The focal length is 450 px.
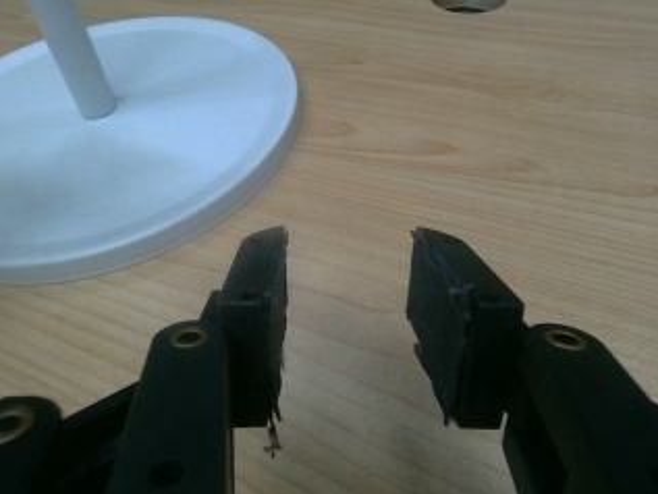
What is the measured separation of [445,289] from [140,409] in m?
0.055

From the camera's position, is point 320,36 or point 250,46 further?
point 320,36

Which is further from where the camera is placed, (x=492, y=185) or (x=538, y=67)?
(x=538, y=67)

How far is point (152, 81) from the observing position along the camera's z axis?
9.69 inches

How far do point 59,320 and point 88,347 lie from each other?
1.9 centimetres

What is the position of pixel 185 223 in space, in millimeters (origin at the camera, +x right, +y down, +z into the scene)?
(-58, -10, 178)

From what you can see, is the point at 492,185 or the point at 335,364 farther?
the point at 492,185

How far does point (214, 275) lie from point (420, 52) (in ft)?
0.616

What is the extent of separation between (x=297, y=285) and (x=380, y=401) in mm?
52

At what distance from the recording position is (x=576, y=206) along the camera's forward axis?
0.189 metres

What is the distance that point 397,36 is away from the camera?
284 millimetres

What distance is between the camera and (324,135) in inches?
8.81

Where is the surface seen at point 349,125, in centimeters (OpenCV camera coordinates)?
(1.0, -6.1, 22.8)

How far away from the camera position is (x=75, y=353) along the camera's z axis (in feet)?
0.502

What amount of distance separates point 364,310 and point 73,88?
0.584 ft

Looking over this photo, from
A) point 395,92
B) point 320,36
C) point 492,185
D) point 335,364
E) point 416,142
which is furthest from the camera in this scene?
point 320,36

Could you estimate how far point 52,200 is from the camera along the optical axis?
18.9cm

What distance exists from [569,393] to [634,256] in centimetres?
13.8

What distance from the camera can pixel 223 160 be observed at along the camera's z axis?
0.199m

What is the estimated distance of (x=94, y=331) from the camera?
159mm

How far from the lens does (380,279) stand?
6.66 inches

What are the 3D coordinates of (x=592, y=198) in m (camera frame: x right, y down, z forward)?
(0.108, -0.020, 0.191)

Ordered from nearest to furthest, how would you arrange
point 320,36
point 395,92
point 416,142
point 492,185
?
point 492,185 → point 416,142 → point 395,92 → point 320,36
